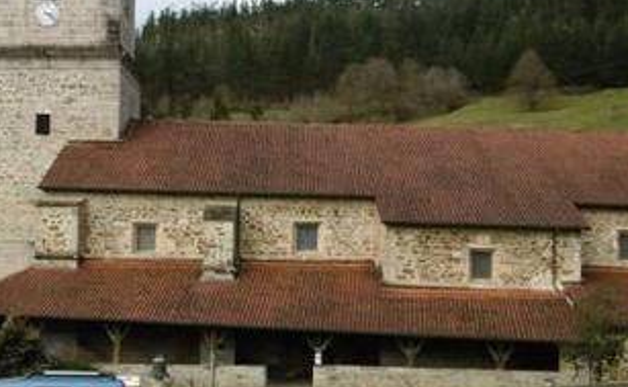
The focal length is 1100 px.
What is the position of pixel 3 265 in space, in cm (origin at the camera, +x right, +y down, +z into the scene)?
(-993, 230, 3445)

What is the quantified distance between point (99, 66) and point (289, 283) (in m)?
9.73

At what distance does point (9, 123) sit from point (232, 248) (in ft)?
29.5

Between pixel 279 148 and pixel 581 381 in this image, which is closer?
pixel 581 381

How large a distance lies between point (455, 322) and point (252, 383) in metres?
5.71

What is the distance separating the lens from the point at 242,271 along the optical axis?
32.7m

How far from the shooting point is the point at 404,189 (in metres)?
34.3

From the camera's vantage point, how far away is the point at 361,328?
97.1 feet

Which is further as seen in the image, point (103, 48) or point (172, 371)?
point (103, 48)

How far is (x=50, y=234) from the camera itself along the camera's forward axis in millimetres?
32768

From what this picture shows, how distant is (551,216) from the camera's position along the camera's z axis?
33021mm

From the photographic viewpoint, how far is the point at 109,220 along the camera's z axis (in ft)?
109

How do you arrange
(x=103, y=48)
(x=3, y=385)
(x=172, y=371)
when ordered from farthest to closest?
1. (x=103, y=48)
2. (x=172, y=371)
3. (x=3, y=385)

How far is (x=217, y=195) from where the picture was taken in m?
33.6

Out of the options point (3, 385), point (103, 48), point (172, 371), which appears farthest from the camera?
point (103, 48)

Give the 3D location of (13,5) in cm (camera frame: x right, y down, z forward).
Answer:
(-991, -622, 3547)

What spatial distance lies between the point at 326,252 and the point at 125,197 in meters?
6.38

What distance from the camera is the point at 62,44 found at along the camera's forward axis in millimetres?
35343

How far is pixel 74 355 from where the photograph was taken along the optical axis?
3056cm

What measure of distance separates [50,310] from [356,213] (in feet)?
32.5

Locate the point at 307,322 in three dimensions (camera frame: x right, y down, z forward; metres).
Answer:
(-0.18, 3.47, 29.75)

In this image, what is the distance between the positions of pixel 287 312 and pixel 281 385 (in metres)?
2.30

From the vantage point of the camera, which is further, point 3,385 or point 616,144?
point 616,144
